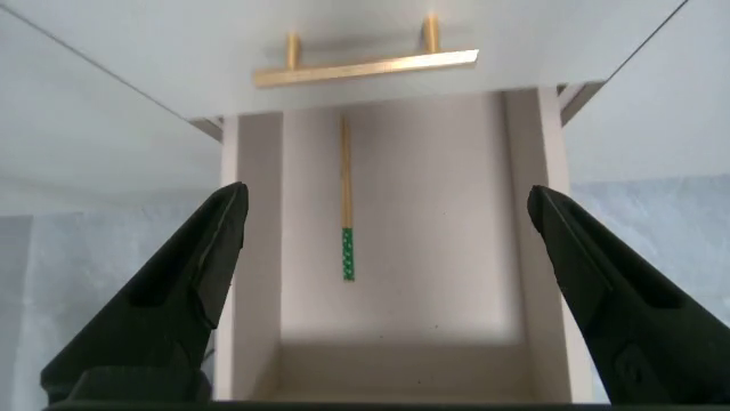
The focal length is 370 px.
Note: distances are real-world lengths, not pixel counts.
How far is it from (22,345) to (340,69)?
4.166ft

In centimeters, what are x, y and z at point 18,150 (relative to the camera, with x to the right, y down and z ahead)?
(-40.5, -6.5, 43.6)

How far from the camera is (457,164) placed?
50.7 centimetres

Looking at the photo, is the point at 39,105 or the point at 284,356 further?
the point at 284,356

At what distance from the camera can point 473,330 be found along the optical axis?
1.566 ft

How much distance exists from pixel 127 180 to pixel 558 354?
0.648 m

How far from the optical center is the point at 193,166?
53.9 cm

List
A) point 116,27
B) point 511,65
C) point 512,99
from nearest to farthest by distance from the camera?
1. point 116,27
2. point 511,65
3. point 512,99

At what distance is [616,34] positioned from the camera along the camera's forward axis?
29.1 centimetres

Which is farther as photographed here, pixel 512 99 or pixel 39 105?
pixel 512 99

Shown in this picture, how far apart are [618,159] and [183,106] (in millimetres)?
689

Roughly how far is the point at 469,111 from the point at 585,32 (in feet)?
0.749

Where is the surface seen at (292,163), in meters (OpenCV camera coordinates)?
(-0.102, -0.060, 0.539)

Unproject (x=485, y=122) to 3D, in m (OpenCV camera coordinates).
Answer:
(0.166, -0.112, 0.506)

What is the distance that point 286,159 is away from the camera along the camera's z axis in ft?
1.774

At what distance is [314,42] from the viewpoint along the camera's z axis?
0.268m

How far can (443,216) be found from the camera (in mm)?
502

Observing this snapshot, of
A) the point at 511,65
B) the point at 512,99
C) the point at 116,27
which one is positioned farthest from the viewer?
the point at 512,99

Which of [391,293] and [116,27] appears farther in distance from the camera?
[391,293]

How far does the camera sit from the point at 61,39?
0.806 feet

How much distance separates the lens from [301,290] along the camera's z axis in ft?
1.686

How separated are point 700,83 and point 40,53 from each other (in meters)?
0.602

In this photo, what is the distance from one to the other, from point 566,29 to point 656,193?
0.707 m
